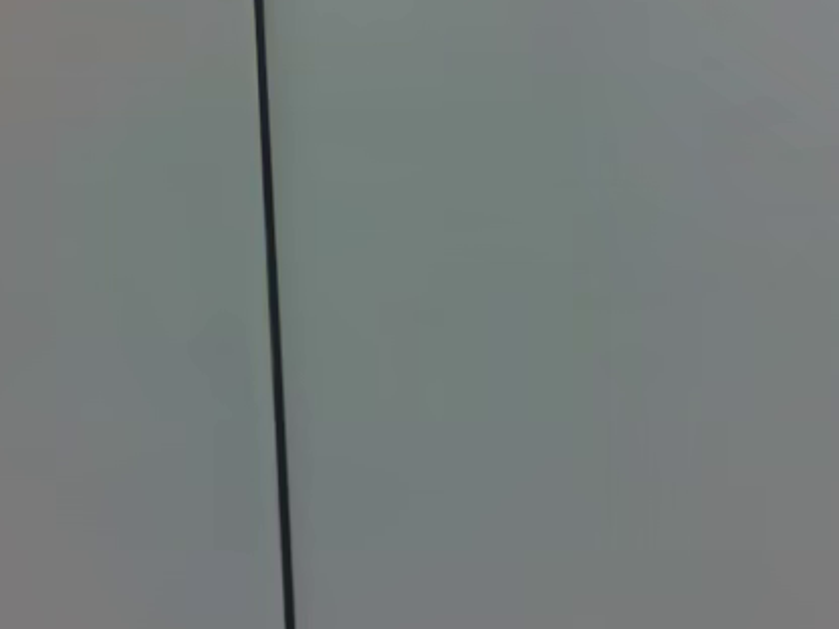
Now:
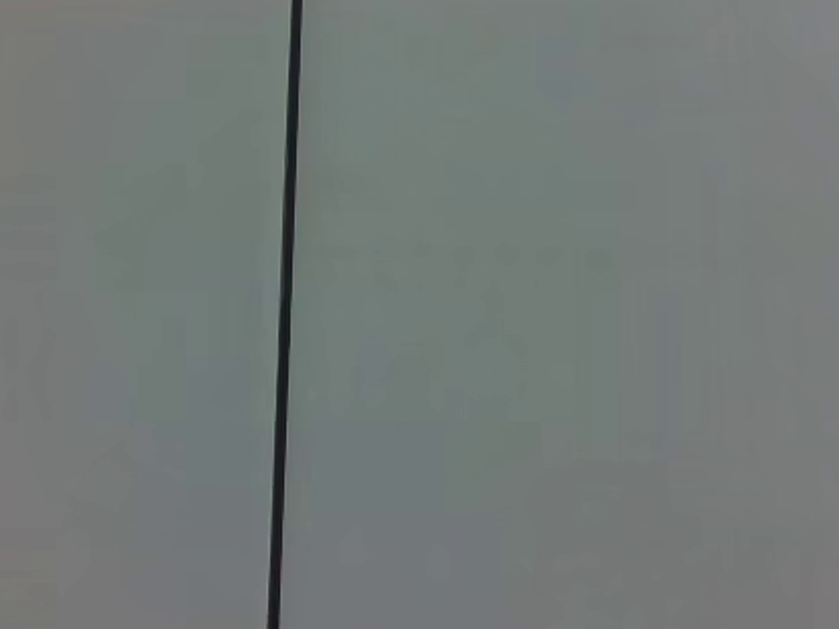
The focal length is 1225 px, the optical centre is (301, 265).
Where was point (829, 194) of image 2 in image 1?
[770, 231]
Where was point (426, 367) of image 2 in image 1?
[411, 430]
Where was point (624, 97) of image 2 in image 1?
[569, 160]
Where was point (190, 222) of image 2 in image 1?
[176, 315]
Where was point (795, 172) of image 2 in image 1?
[735, 214]
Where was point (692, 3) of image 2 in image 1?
[623, 67]
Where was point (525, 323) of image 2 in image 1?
[499, 379]
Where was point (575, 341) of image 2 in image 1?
[548, 391]
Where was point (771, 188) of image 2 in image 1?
[715, 231]
